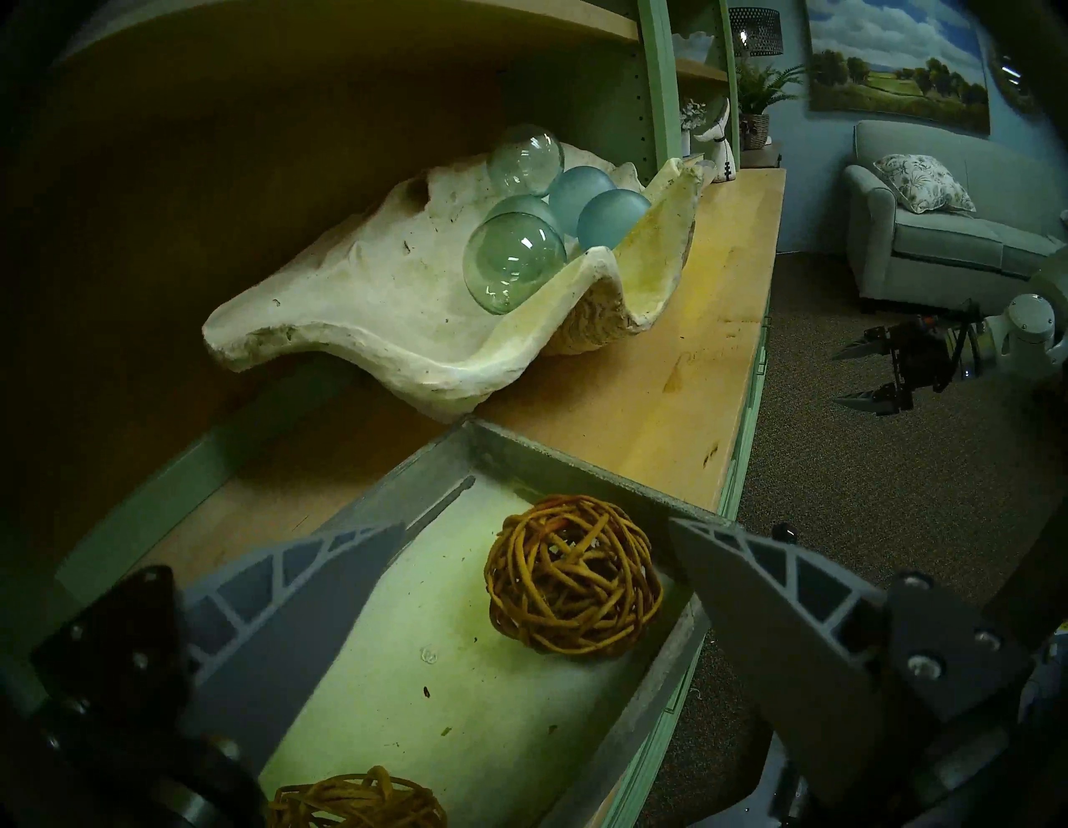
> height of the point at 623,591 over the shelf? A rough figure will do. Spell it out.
sixty-three millimetres
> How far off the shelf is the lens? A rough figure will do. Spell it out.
two hundred twenty-two millimetres
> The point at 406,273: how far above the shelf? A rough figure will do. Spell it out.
one hundred twenty millimetres
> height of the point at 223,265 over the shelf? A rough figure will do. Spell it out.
one hundred eighty-seven millimetres
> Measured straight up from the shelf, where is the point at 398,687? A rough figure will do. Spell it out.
zero millimetres
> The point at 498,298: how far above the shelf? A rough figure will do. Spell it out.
eighty-three millimetres
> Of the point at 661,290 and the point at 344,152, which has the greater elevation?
the point at 344,152
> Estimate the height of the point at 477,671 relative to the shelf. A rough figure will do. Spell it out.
zero millimetres
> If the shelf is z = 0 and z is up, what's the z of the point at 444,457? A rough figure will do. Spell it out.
thirty-four millimetres
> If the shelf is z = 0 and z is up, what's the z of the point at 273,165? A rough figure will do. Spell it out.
two hundred sixty-four millimetres
